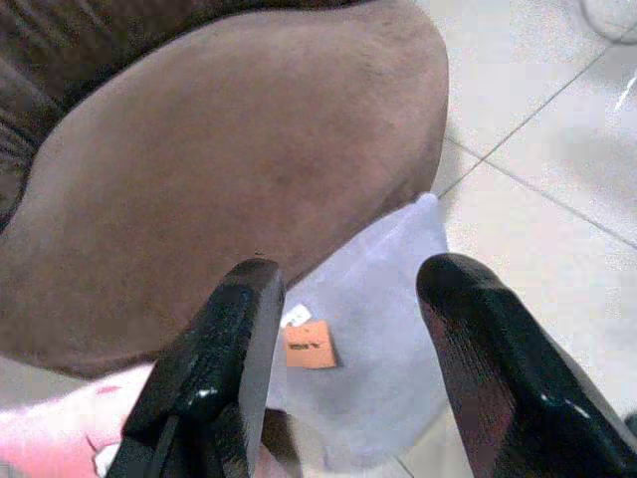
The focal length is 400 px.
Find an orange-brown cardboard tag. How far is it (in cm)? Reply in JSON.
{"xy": [309, 344], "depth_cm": 38.4}
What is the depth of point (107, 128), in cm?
58.9
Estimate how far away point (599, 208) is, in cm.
77.8
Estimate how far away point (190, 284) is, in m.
0.442
